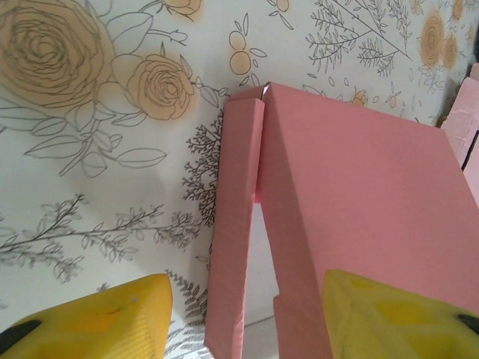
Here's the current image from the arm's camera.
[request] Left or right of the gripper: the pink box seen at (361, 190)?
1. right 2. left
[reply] 1
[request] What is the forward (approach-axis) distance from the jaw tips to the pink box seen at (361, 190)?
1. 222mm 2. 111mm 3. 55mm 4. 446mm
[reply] 3
